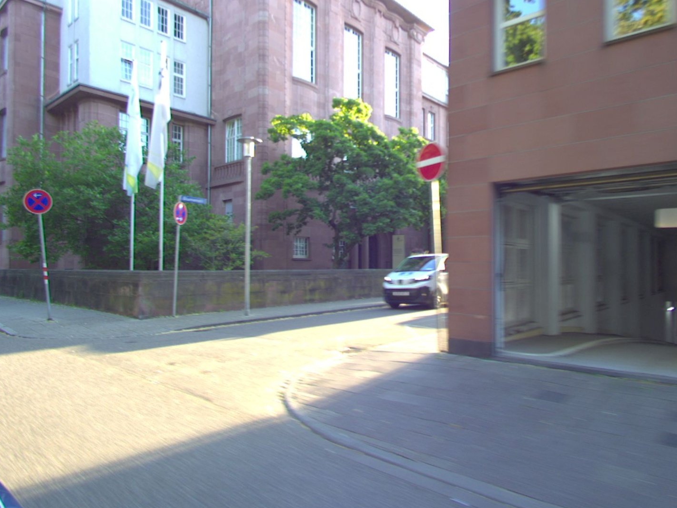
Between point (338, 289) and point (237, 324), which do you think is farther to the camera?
point (338, 289)

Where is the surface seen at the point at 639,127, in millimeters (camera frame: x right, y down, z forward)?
(3590, -1459, 5446)

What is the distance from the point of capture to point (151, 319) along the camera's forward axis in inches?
496

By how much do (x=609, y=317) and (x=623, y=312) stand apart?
37.2 inches

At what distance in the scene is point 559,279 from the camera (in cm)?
925

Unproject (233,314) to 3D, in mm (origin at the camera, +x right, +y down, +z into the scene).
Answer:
(-3062, 1715, 14088)

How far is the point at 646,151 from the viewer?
5357 millimetres

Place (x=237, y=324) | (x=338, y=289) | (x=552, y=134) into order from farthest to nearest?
(x=338, y=289) > (x=237, y=324) > (x=552, y=134)

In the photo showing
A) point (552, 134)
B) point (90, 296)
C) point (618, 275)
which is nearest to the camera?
point (552, 134)

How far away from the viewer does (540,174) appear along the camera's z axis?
6165 mm

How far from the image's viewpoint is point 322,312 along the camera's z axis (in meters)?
15.0

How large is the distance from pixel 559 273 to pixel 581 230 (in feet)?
9.15

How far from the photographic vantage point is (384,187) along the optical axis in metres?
20.7

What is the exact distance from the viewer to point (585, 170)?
19.4 feet

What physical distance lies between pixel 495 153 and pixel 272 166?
62.9 feet

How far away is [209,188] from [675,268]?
24.8m

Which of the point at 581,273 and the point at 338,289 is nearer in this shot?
the point at 581,273

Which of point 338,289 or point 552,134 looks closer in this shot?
point 552,134

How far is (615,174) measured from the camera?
21.5 feet

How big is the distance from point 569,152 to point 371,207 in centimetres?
1395

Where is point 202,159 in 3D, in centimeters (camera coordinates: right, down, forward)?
(-776, -529, 2770)

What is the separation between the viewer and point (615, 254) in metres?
13.5

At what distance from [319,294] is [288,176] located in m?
6.08
